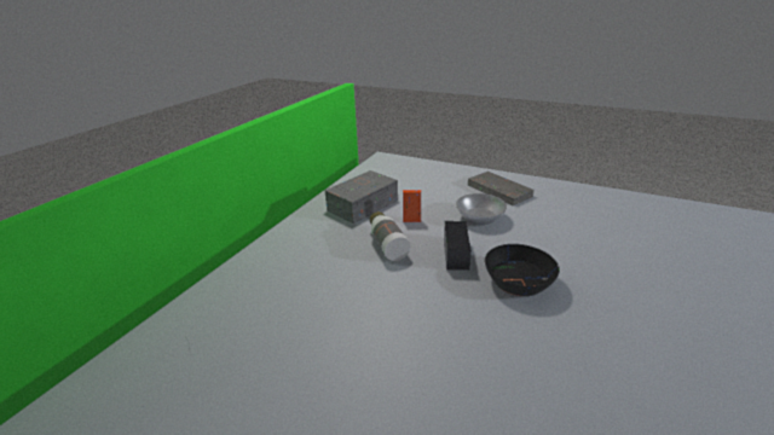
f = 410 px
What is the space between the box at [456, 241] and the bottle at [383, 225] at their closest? 6cm
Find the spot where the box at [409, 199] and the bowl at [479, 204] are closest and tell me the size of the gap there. 6cm
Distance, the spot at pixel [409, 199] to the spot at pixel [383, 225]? 9cm
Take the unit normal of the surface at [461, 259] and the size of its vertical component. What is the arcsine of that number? 0 degrees
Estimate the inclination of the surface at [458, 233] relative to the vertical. 90 degrees
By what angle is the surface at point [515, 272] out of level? 0 degrees
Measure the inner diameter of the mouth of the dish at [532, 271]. 10cm
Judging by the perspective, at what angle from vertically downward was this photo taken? 60 degrees
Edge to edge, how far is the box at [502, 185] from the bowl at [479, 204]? 4cm
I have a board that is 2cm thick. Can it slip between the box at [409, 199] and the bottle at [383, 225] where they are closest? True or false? true
